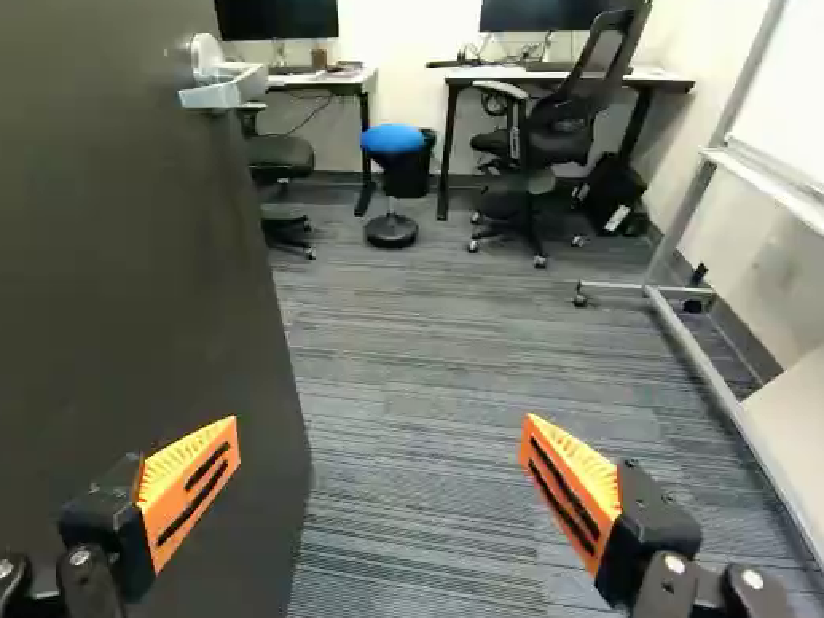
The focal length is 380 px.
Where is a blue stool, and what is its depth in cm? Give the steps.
Location: (392, 147)
Edge pixels: (392, 125), (392, 247)
Span in pixels = 247 - 125 = 122 px
Actual span: about 60.1 cm
Depth = focal length * actual span / span in pixels = 380 * 60.1 / 122 = 187.2 cm
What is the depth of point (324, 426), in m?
1.261
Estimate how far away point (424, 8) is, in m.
2.211
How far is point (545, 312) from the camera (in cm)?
168.4
